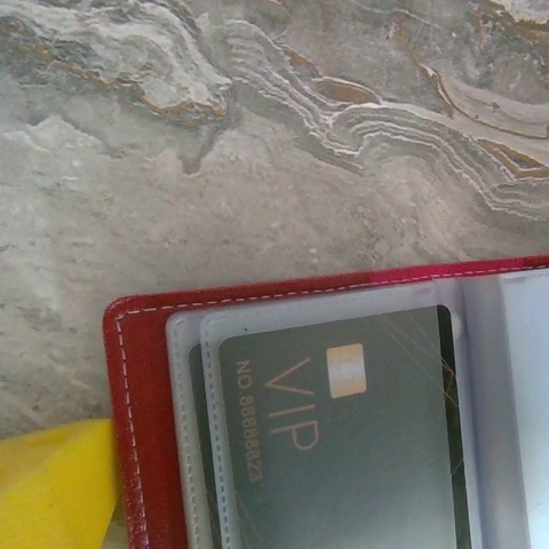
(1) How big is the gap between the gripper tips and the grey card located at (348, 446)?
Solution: 5 millimeters
